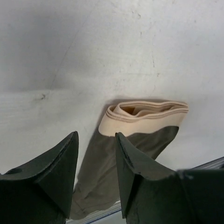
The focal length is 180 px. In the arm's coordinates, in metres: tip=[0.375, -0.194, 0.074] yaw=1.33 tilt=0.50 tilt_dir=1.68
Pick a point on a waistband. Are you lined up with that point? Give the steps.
Waistband: at (146, 116)
Spot straight below the gripper: (73, 97)
Error right in the picture ≈ 0.085 m
Error up in the picture ≈ -0.045 m
Picture right, in the arm's axes = (cos(yaw), sin(yaw)) = (cos(1.33), sin(1.33)) = (0.238, 0.971)
Picture up, in the arm's axes = (-sin(yaw), cos(yaw)) = (-0.971, 0.238)
Move = error right × picture right + error up × picture up = 0.085 × (0.238, 0.971) + (-0.045) × (-0.971, 0.238) = (0.064, 0.072) m
Target = tip + move = (0.375, -0.194) + (0.064, 0.072) = (0.439, -0.122) m
Distance to move = √(0.064² + 0.072²) = 0.096 m
Lined up (within 0.02 m)? 0.096 ≥ 0.02, so no
